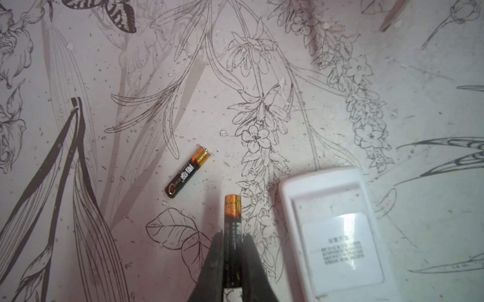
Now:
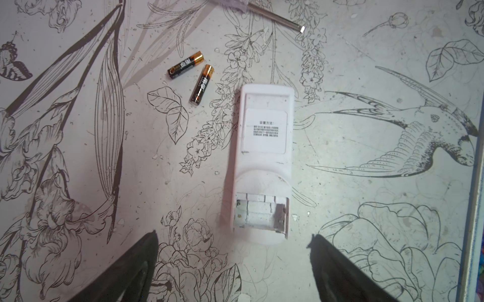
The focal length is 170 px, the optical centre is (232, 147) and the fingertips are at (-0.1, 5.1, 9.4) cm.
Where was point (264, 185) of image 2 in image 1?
out of view
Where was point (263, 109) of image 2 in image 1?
[327, 219]
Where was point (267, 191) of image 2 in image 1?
out of view
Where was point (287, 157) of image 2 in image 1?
[391, 286]
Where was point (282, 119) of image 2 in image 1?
[363, 226]
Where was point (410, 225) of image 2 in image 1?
out of view
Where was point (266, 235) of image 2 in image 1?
out of view
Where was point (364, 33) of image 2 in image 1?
[423, 44]
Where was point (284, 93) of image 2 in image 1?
[351, 182]
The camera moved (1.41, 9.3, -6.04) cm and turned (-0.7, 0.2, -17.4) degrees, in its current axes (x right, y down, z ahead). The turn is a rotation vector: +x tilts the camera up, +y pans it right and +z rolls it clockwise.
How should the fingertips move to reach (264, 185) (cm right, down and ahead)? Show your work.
In image 1: out of view, so can't triangulate
Estimated depth: about 16.0 cm
Right of the camera: about 3.0 cm
Down from the camera: about 3.3 cm
Offset = (right, down, depth) - fingertips = (3.0, 3.3, 16.0) - (-0.1, 5.1, 9.4) = (3.1, -1.8, 6.6) cm
Is that point where the fingertips would close? no
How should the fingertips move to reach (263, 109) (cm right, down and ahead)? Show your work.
In image 1: (327, 219)
Lens distortion: small
With the camera's turn undone = (327, 219) rotated by (0.7, -0.2, 17.4) degrees = (300, 241)
Parallax in y = 241 - 109 = 132 px
Pixels from centre = 241 - 147 = 94 px
Depth = (focal length * move down - pixels from centre * move ahead) / parallax = (170 * 9.3 - 94 * (-6.04)) / 132 = (1581 - (-567.76)) / 132 = 2148.76 / 132 = 16.3 cm
Right of the camera: about 3.0 cm
Down from the camera: about -3.4 cm
Offset = (right, down, depth) - fingertips = (3.0, -3.4, 16.3) - (-0.1, 5.1, 9.4) = (3.1, -8.5, 6.9) cm
Is that point where the fingertips would close? no
